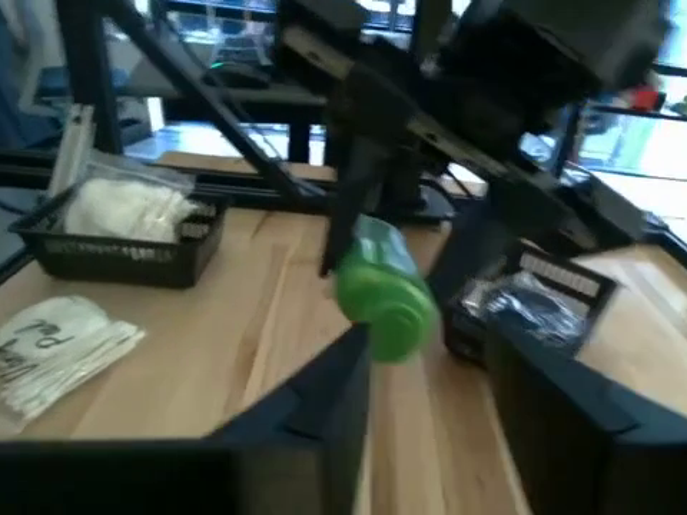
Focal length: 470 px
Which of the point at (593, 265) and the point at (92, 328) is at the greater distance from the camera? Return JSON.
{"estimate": "point at (593, 265)"}
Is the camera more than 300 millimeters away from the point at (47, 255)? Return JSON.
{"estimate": true}
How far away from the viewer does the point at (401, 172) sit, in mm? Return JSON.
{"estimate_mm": 574}
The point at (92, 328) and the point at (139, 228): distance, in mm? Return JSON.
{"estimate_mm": 114}
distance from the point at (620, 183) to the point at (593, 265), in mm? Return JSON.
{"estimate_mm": 3443}
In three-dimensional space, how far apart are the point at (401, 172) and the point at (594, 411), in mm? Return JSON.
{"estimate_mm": 531}
